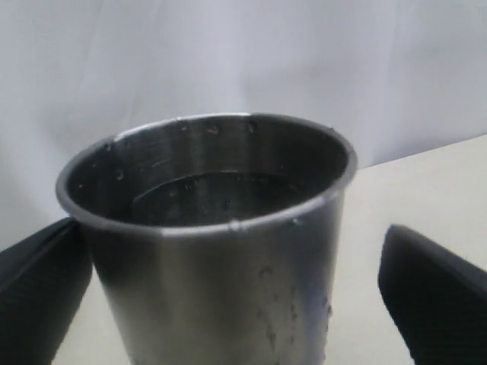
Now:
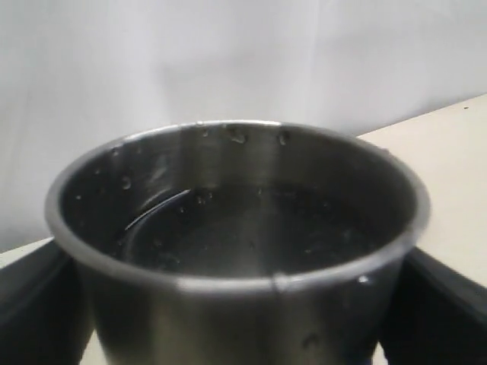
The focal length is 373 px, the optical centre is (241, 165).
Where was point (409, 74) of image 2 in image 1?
out of view
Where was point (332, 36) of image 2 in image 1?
[407, 43]
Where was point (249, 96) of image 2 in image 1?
[322, 102]
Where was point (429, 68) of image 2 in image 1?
out of view
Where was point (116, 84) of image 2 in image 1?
[202, 89]
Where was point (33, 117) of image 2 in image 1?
[135, 118]
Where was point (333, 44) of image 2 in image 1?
[409, 50]
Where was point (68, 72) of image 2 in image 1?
[165, 79]
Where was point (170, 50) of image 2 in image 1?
[250, 59]
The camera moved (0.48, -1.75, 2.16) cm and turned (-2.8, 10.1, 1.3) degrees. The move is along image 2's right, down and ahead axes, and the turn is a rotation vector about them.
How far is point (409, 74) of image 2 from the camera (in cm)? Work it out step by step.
Same point in image 1: out of view, so can't triangulate
Estimated depth ≈ 48.9 cm
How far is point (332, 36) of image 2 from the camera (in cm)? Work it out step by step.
Same point in image 1: (407, 43)
Lens distortion: small
Without the rotation = (407, 43) rotated by (2.8, -10.1, -1.3) degrees = (332, 27)
Parallax in y = 27 - 36 = -9 px, too small to triangulate
Estimated depth ≈ 39.4 cm
